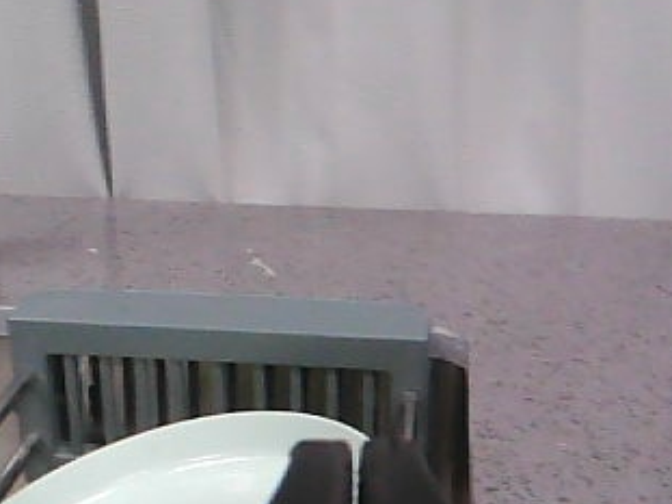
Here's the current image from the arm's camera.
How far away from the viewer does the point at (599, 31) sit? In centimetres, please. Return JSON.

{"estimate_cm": 60.5}

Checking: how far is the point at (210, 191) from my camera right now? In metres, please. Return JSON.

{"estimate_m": 0.665}

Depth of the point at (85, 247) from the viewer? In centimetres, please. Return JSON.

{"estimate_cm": 59.1}

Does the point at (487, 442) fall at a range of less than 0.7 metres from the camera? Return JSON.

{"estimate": true}

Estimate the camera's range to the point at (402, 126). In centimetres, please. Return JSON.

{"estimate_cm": 63.7}

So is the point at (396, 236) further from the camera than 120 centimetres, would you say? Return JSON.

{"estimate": false}

